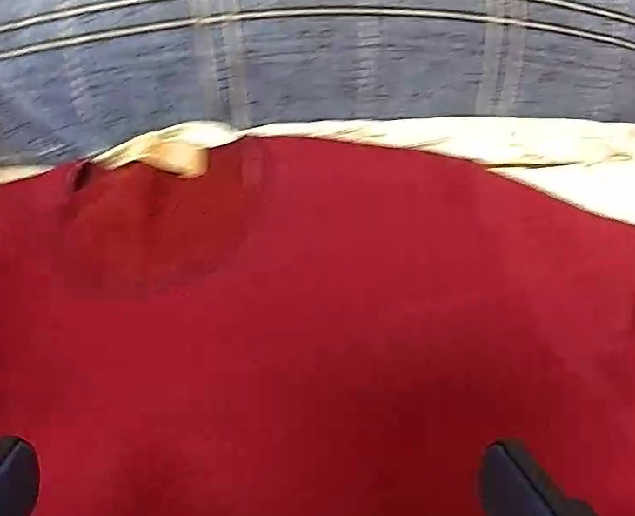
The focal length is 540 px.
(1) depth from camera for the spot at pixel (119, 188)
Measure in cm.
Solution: 23.9cm
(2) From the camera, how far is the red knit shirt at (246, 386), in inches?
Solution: 6.5in
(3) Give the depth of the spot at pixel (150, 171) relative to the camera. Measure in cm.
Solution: 24.2cm
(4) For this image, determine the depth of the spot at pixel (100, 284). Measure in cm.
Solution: 19.5cm
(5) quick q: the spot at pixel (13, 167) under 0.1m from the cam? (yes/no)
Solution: no
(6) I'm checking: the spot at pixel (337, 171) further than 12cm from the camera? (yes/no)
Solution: yes
